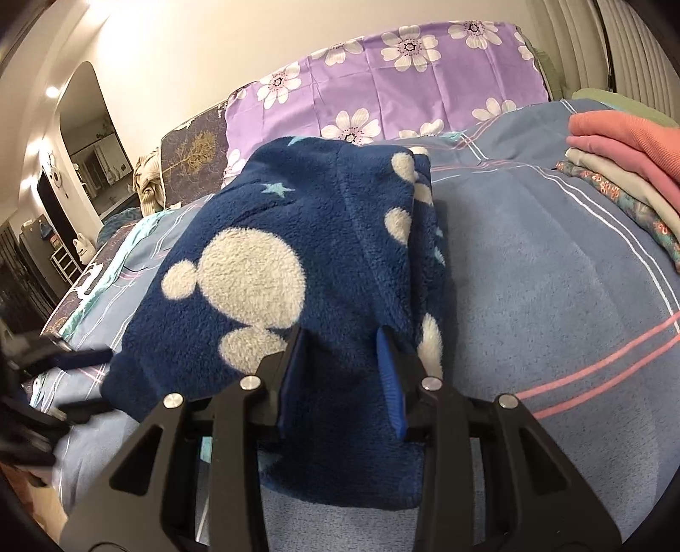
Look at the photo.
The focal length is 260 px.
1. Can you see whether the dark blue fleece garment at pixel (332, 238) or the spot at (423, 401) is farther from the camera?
the dark blue fleece garment at pixel (332, 238)
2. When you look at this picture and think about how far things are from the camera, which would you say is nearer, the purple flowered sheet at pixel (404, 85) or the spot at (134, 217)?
the purple flowered sheet at pixel (404, 85)
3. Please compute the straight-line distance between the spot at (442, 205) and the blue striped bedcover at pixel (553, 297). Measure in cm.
15.4 cm
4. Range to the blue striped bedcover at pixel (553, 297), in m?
0.122 m
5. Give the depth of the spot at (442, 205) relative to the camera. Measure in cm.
24.8 cm
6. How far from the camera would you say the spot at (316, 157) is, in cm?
19.6 cm
